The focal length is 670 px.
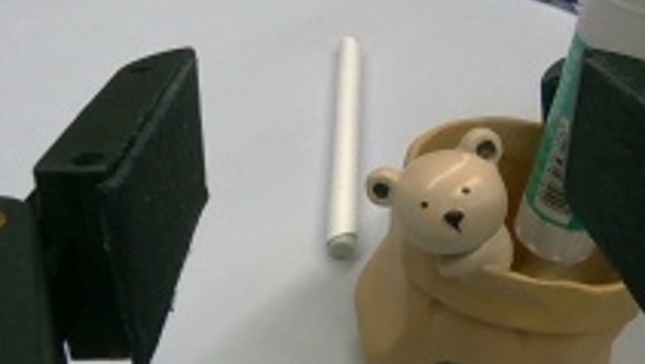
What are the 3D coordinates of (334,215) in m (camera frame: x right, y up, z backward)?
(0.005, -0.013, -0.276)

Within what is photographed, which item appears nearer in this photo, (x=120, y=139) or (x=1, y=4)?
(x=120, y=139)

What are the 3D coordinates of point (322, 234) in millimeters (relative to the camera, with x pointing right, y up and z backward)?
(0, -21, -280)

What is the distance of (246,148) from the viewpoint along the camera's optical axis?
314 millimetres

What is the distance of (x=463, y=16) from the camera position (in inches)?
15.98

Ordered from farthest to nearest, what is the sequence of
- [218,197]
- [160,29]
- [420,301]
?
[160,29]
[218,197]
[420,301]

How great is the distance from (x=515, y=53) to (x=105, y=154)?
1.111 ft

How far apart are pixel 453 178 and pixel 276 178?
150 mm

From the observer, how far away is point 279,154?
313 millimetres

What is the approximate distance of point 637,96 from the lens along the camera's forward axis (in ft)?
0.288

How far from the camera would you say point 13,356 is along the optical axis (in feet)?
0.184

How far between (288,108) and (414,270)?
0.168 metres

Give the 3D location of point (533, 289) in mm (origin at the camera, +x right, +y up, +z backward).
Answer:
(54, -27, -172)

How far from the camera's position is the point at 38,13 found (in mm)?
388

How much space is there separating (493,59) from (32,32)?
263 millimetres

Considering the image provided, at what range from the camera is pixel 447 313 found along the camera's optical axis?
18.7cm

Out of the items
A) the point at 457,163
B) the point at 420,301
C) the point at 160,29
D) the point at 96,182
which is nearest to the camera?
the point at 96,182

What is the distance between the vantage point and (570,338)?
0.604 ft

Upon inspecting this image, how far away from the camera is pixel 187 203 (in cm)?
10.3

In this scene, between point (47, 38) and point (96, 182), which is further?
point (47, 38)

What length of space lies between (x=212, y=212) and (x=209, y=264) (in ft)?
0.092

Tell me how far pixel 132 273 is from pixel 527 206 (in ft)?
0.482

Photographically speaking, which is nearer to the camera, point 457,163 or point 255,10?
point 457,163
